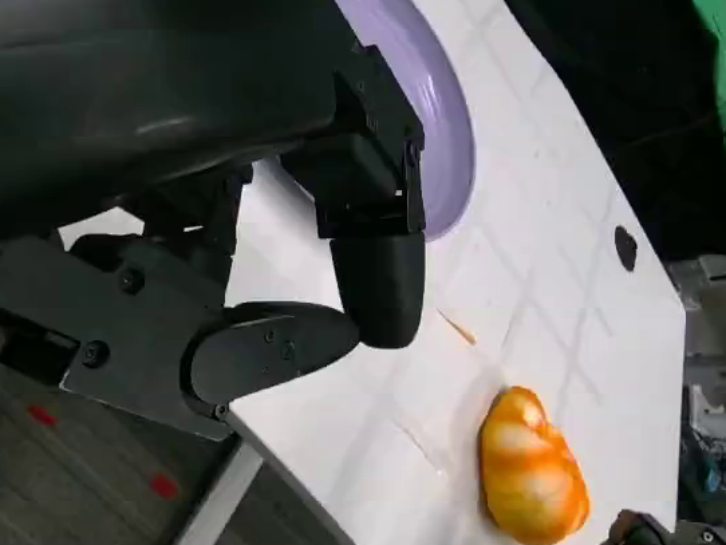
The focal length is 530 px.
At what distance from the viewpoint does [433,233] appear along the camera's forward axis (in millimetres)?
354

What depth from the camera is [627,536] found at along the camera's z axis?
27.1cm

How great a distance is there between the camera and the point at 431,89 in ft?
1.340

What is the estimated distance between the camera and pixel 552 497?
347mm

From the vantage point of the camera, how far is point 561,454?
0.367 metres

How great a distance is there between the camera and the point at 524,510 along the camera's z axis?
0.350 meters

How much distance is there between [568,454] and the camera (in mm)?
377

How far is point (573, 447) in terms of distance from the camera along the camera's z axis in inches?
18.56

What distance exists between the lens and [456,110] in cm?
41.1
